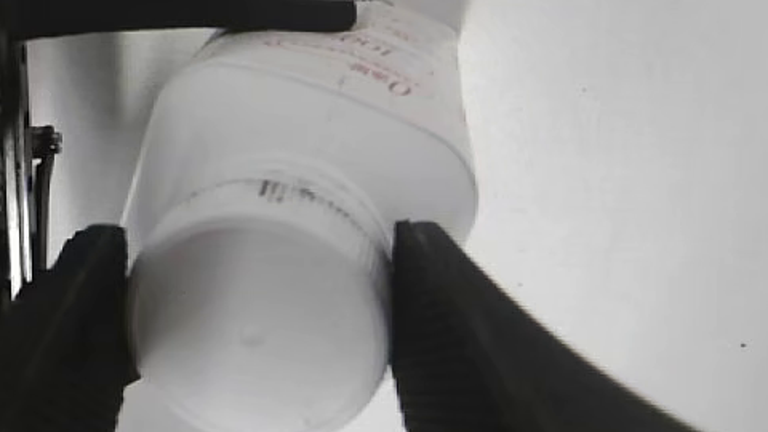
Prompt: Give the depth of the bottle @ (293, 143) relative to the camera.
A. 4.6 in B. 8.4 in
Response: A

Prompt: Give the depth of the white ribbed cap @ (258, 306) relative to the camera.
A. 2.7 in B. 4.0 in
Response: B

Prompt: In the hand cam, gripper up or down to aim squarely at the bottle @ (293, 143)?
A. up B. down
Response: A

